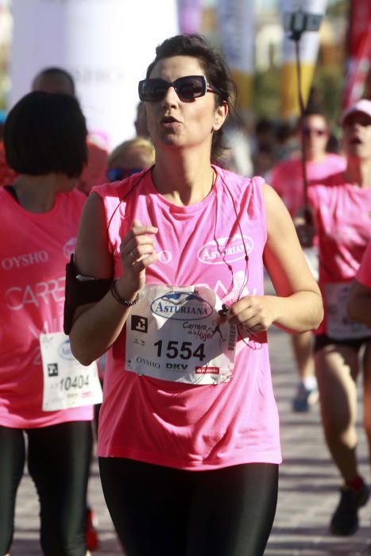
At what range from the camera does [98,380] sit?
910cm

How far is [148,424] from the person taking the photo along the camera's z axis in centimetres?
658

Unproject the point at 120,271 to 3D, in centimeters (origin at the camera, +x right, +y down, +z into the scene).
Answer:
(-17, -2, 654)

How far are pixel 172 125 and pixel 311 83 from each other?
72.7 ft

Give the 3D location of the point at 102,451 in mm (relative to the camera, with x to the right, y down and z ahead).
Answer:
(-226, 475, 6785)

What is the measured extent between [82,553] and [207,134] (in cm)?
233

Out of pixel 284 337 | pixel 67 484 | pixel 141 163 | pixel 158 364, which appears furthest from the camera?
pixel 284 337

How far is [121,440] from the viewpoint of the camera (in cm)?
666

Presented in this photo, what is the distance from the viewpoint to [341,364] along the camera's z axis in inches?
500

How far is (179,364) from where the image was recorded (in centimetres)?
658

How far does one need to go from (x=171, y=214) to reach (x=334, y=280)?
6310 millimetres

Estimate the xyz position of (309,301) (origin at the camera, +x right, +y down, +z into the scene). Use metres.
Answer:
(0.34, 0.06, 6.79)

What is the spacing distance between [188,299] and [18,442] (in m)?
2.16

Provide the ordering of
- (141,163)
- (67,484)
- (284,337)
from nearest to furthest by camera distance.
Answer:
(67,484) → (141,163) → (284,337)

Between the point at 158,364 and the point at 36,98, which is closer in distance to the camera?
the point at 158,364

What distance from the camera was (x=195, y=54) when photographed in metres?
6.87

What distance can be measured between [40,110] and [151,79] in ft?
8.03

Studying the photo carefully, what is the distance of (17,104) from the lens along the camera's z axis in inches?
362

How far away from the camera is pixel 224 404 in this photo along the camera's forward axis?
21.7 ft

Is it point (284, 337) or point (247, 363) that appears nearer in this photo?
point (247, 363)

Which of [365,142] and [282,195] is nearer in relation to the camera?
[365,142]

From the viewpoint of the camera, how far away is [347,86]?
33.5 m

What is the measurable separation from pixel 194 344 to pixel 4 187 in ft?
8.49
